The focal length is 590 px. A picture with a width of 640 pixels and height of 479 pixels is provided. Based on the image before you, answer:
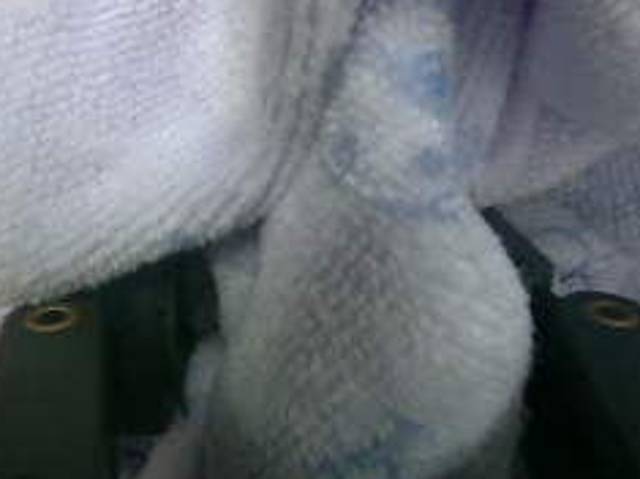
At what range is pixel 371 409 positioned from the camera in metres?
0.068

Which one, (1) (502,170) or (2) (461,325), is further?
(1) (502,170)

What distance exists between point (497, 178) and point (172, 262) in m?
0.048

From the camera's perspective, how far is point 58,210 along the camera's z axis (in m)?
0.073

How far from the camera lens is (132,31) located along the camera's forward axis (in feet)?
0.243

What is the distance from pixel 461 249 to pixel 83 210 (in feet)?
0.154

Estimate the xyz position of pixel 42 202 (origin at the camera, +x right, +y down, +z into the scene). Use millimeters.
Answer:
(-36, -5, 73)

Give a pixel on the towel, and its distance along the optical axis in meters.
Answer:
[360,352], 0.069 meters

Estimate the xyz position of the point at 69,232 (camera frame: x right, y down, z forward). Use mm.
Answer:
(-32, -1, 74)

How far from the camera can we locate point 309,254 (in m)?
0.070

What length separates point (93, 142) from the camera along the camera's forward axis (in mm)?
73

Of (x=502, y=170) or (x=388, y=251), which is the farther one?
(x=502, y=170)

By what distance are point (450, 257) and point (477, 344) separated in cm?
1.0

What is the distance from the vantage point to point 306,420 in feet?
0.227

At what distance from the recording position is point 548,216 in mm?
101

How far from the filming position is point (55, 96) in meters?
0.072

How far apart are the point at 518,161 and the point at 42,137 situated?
0.066 m
